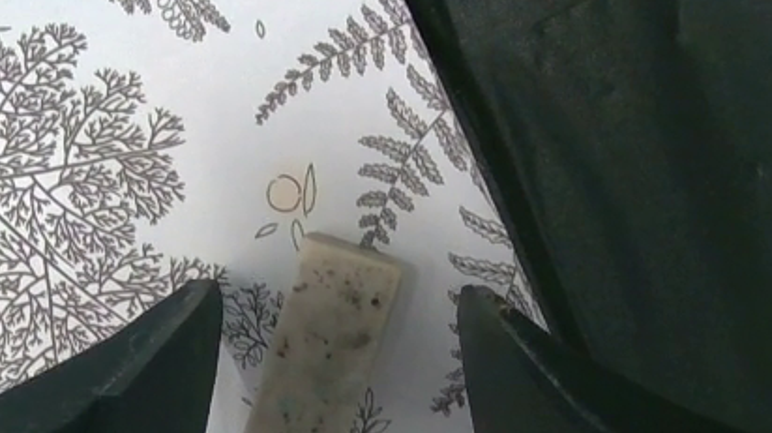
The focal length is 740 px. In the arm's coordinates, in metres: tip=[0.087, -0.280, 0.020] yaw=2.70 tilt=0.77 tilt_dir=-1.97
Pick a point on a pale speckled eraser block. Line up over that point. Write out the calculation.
Pale speckled eraser block: pixel (317, 362)
Going straight down, the gripper lands at: (338, 299)
Error right in the picture ≈ -0.004 m
Error up in the picture ≈ -0.011 m
Picture right, in the arm's axes = (cos(yaw), sin(yaw)) = (cos(2.70), sin(2.70)) = (-0.904, 0.427)
Picture up, in the arm's axes = (-sin(yaw), cos(yaw)) = (-0.427, -0.904)
Move = error right * picture right + error up * picture up = -0.004 * (-0.904, 0.427) + (-0.011) * (-0.427, -0.904) = (0.008, 0.008) m
Target = tip + move = (0.087, -0.280) + (0.008, 0.008) = (0.095, -0.272) m
Length of the move = sqrt(0.008^2 + 0.008^2) = 0.011 m
Already lined up (within 0.02 m)? 0.011 < 0.02, so yes
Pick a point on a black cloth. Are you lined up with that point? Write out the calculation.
Black cloth: pixel (697, 36)
Going straight down, the gripper lands at: (338, 299)
Error right in the picture ≈ 0.070 m
Error up in the picture ≈ 0.053 m
Picture right, in the arm's axes = (cos(yaw), sin(yaw)) = (cos(2.70), sin(2.70)) = (-0.904, 0.427)
Picture up, in the arm's axes = (-sin(yaw), cos(yaw)) = (-0.427, -0.904)
Move = error right * picture right + error up * picture up = 0.070 * (-0.904, 0.427) + 0.053 * (-0.427, -0.904) = (-0.086, -0.018) m
Target = tip + move = (0.087, -0.280) + (-0.086, -0.018) = (0.001, -0.298) m
Length of the move = sqrt((-0.086)^2 + (-0.018)^2) = 0.088 m
Lined up (within 0.02 m)? 0.088 >= 0.02, so no
